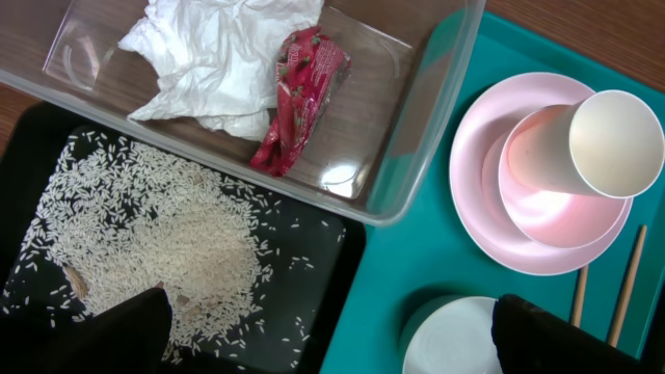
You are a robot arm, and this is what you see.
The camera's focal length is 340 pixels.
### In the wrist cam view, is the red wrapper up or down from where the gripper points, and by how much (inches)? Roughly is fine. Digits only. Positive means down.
-2

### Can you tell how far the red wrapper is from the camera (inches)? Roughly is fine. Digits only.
10

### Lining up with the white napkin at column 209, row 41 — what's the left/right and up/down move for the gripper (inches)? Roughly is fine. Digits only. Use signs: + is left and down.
4, -2

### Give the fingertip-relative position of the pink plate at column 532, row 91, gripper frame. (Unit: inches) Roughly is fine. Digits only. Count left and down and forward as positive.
-8, -1, 10

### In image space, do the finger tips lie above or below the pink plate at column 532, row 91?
below

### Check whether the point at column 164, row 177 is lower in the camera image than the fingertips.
no

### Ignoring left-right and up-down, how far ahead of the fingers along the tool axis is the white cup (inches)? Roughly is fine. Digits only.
7

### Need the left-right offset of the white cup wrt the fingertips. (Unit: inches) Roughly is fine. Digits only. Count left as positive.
-8

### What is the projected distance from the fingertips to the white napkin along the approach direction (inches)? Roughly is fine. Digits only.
8

